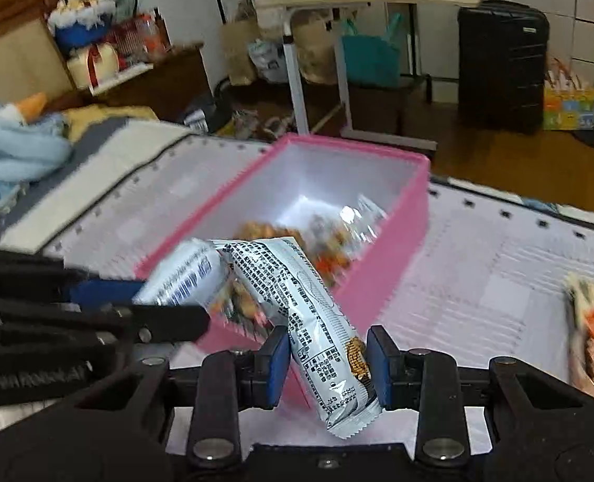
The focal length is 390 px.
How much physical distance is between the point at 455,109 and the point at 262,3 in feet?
3.41

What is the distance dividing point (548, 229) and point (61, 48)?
1.47m

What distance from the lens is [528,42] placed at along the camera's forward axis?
1.11 m

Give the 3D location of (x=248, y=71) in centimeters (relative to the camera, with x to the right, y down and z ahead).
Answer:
(-24.5, -81.6, 175.3)

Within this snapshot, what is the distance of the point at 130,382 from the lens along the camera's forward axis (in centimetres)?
8.3

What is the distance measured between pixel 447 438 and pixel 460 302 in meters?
0.36

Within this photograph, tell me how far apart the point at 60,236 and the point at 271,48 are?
129.4 cm

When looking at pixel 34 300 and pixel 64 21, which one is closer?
pixel 34 300

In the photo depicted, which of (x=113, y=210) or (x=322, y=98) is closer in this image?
(x=113, y=210)

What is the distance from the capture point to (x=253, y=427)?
1.083ft

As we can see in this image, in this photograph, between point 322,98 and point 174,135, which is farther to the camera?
point 322,98

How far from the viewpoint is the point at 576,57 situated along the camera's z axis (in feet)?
3.92

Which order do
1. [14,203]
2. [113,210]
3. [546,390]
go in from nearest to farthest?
[546,390] → [113,210] → [14,203]

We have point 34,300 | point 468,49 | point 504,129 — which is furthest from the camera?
point 504,129

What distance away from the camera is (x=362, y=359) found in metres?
0.13

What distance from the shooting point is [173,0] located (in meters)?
1.49

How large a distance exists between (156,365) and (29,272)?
0.383 feet

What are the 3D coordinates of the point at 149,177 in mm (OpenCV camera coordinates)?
(-294, -126, 734)

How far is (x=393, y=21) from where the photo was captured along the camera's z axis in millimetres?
1346

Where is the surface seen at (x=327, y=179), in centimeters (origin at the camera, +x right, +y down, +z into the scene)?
(4.1, -8.4, 53.0)

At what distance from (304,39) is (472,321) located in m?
1.43

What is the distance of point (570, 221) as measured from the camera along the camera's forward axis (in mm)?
441

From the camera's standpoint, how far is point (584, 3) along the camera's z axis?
3.346 ft
